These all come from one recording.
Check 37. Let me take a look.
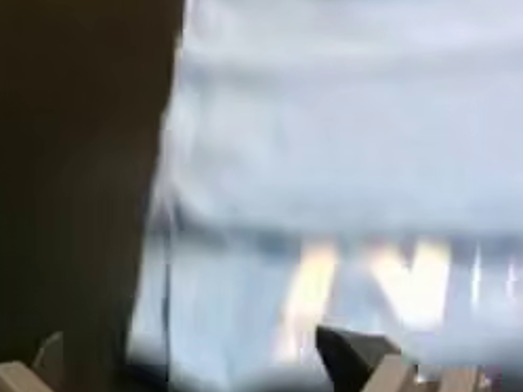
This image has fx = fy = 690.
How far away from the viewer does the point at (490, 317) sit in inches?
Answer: 10.8 inches.
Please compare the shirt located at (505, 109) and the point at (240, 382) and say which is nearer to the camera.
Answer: The point at (240, 382).
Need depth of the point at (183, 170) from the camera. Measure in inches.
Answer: 13.3 inches.
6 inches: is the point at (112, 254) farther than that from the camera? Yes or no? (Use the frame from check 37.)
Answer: Yes.
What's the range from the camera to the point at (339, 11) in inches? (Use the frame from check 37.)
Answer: 16.8 inches.
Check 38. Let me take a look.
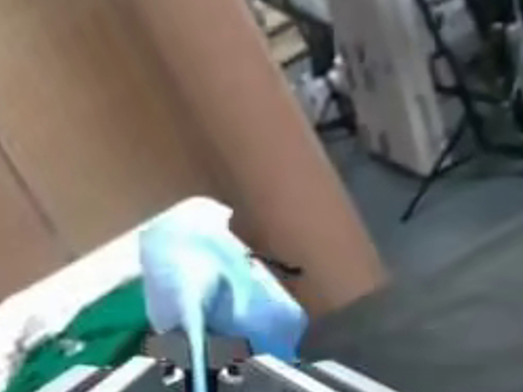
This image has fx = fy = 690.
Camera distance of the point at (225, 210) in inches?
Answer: 46.4 inches.
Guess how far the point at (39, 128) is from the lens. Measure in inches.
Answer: 65.6 inches.
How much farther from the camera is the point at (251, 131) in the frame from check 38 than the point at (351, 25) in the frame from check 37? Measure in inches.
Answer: 51.1 inches.
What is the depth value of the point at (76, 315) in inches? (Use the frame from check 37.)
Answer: 11.2 inches.
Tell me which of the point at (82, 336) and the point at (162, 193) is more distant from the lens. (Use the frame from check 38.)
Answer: The point at (162, 193).
